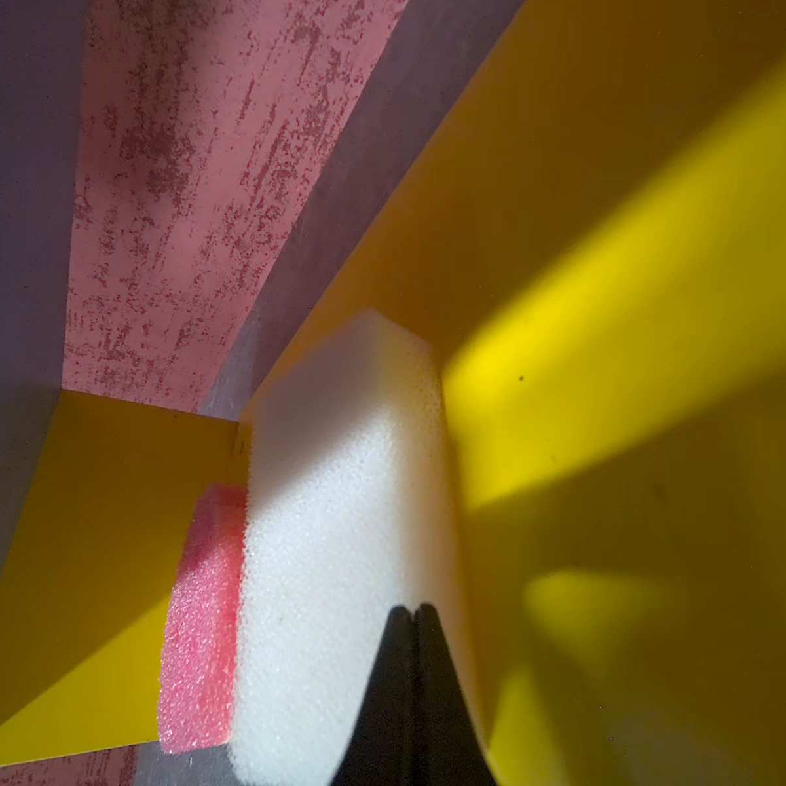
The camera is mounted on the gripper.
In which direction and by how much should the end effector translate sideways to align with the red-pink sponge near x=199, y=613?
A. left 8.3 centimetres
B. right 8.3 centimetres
A

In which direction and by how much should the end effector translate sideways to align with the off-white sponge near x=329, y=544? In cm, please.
Left 1.8 centimetres

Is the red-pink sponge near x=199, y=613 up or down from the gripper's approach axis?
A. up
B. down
B

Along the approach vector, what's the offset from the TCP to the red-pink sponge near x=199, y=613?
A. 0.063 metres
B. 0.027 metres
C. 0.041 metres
A

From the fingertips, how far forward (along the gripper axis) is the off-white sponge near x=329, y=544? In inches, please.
1.0 inches

